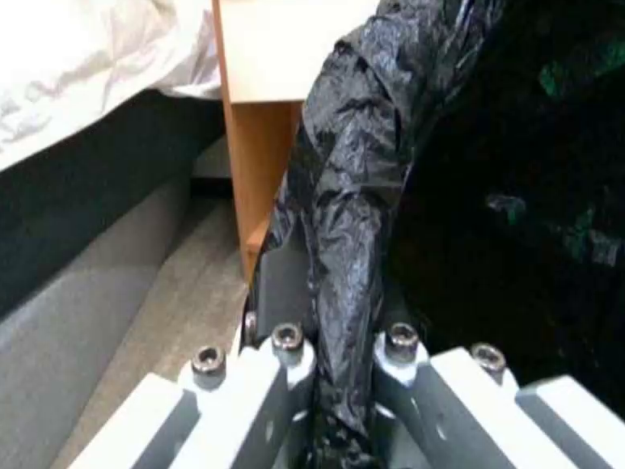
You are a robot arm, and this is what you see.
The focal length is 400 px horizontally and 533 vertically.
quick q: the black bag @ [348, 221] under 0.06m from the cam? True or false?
false
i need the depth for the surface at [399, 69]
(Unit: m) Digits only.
0.119
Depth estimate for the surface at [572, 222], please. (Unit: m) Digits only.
0.216
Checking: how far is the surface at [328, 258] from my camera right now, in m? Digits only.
0.104
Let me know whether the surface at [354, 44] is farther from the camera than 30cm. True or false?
false
